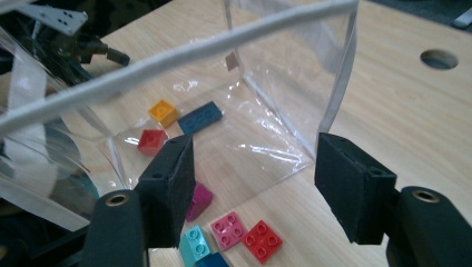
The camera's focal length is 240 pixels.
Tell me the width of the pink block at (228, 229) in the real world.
approximately 3.3 centimeters

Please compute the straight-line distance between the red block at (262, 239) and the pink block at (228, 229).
approximately 3.9 centimeters

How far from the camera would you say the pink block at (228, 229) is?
approximately 26.7 centimeters

